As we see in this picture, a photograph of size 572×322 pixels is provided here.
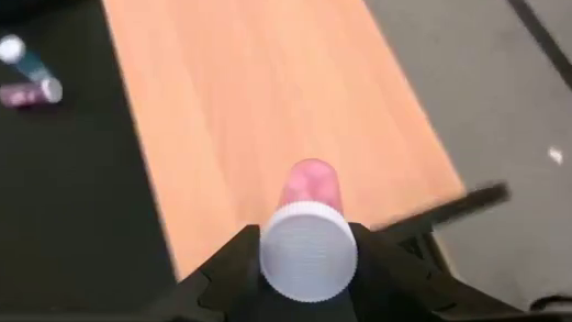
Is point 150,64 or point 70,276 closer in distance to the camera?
point 150,64

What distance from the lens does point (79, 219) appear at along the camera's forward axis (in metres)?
0.373

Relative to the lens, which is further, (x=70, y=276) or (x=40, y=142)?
(x=40, y=142)

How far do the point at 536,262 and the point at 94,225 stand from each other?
1.343 meters

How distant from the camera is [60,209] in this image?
0.376 meters

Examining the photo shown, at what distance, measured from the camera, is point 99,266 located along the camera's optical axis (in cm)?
35.8

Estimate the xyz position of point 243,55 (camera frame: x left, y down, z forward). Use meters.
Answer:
(0.033, -0.080, 0.273)

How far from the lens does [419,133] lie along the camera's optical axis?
0.836 feet

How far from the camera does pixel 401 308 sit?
2.66 inches

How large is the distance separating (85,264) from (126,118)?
0.561 ft

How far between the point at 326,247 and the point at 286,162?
153 mm

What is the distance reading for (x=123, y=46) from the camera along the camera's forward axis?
0.274 m

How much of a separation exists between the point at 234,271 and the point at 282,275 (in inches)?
1.18

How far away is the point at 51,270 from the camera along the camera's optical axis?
35.5 cm

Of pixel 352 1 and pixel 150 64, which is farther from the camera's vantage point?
pixel 352 1

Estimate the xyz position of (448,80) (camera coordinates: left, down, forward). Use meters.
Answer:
(-0.624, -0.308, 1.414)

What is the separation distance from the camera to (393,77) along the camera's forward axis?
269 mm

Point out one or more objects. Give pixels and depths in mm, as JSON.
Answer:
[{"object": "white cap", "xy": [310, 235], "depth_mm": 95}]
